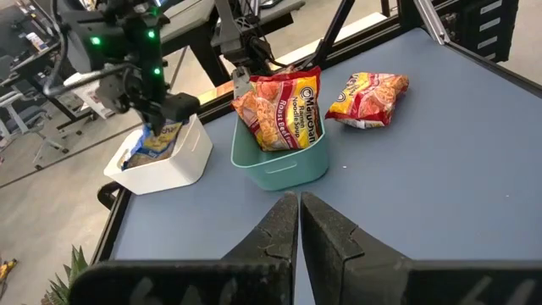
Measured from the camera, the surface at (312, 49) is 29.1 inches away.
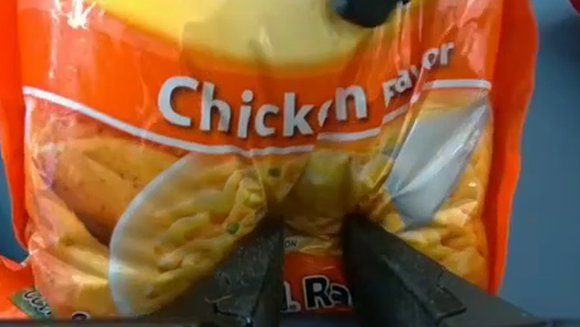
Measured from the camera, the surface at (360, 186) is 3.6 inches away.
